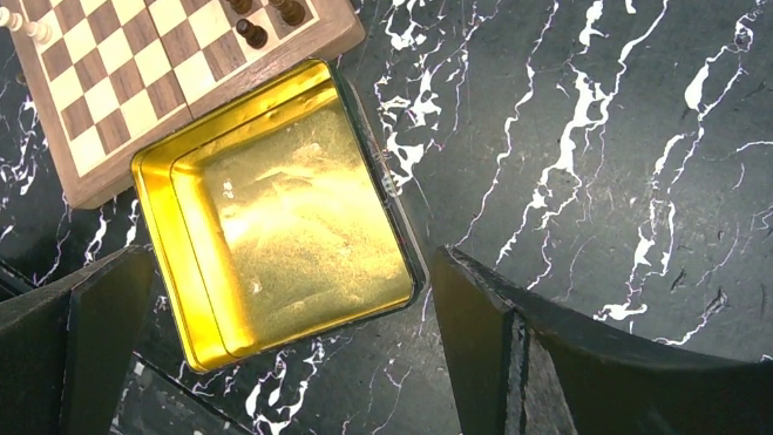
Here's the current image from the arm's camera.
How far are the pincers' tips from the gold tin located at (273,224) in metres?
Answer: 0.243
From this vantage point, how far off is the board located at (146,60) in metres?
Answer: 0.413
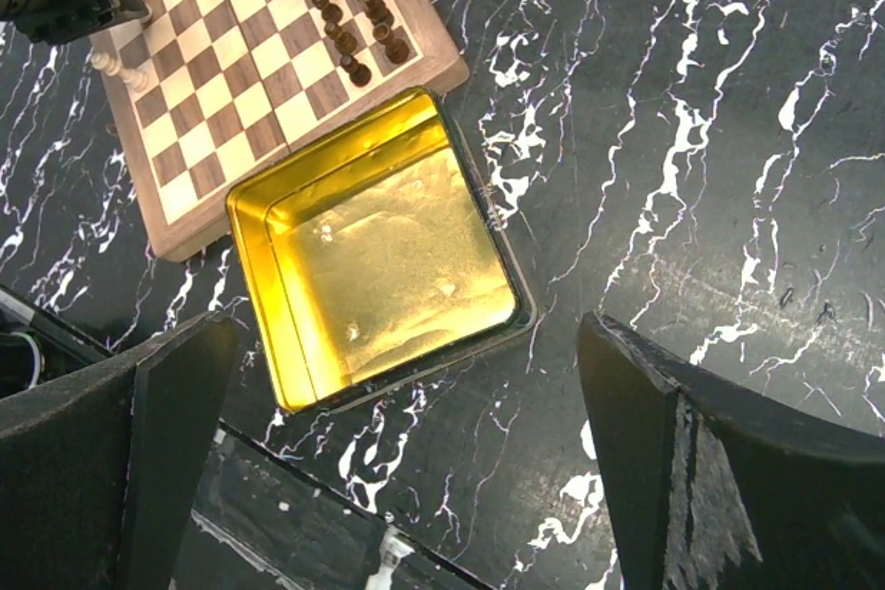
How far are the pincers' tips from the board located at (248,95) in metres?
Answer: 0.396
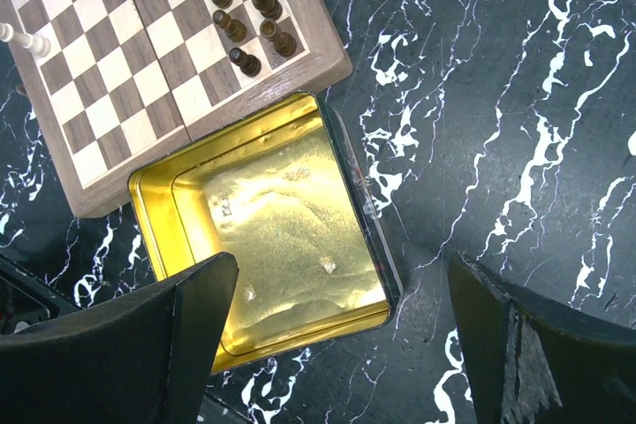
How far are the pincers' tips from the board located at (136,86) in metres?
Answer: 0.287
